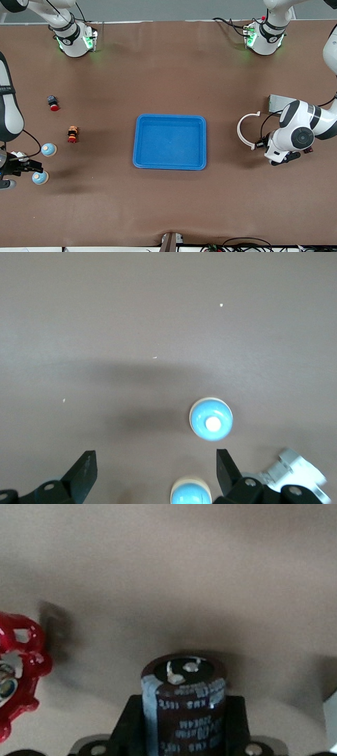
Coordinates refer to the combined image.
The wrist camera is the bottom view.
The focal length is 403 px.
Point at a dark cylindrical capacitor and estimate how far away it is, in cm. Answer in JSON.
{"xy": [183, 741], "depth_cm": 13.0}
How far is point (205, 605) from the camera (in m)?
0.151
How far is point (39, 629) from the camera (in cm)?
15.4
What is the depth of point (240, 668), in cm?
15.8
